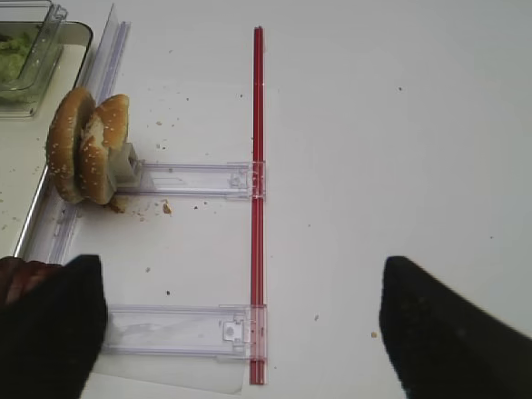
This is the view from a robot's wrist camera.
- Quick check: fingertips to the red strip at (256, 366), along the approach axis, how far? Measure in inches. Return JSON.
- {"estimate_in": 5.5}
